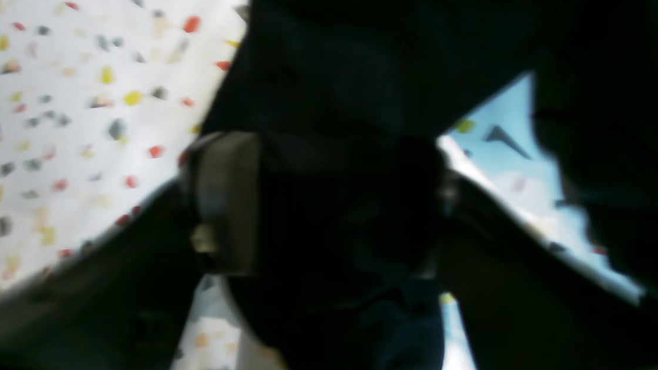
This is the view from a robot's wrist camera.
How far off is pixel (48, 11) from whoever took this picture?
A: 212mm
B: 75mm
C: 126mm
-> A: 212mm
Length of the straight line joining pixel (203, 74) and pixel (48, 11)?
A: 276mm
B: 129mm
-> B: 129mm
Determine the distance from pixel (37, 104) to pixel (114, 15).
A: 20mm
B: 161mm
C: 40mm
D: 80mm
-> D: 80mm
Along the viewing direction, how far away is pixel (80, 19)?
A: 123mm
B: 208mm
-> B: 208mm
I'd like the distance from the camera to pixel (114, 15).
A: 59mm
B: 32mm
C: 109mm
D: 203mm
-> D: 203mm
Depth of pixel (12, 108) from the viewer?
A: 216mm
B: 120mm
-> A: 216mm
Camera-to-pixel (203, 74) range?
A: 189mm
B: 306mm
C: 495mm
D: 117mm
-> A: 189mm
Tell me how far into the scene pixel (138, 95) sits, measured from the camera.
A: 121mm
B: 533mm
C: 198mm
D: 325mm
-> C: 198mm
